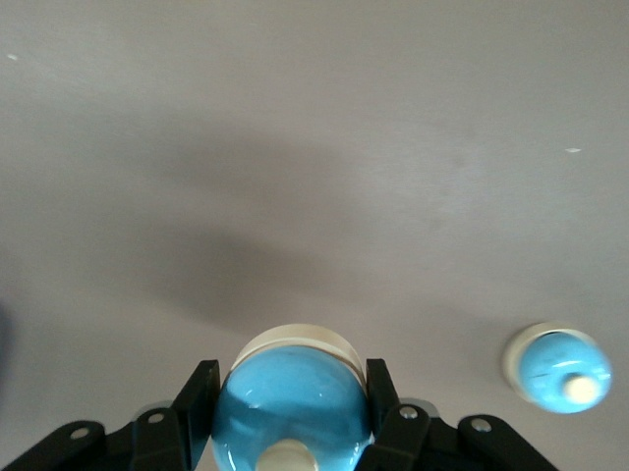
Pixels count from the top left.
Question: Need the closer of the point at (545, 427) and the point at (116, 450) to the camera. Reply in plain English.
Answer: For the point at (545, 427) versus the point at (116, 450), closer to the camera is the point at (116, 450).

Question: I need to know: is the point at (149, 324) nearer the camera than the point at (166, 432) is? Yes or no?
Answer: no

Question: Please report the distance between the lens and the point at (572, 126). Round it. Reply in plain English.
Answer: The z-distance from the camera to the point at (572, 126) is 10 inches.

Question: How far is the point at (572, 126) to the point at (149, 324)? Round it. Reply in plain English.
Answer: The straight-line distance between the point at (572, 126) and the point at (149, 324) is 14 inches.

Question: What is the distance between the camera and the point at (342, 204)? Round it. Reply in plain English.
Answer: The point at (342, 204) is at a depth of 11 inches.

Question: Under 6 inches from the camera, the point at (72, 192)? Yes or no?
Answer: no

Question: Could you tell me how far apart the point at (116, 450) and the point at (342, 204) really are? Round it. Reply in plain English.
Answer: Measured point to point, the point at (116, 450) and the point at (342, 204) are 8 inches apart.

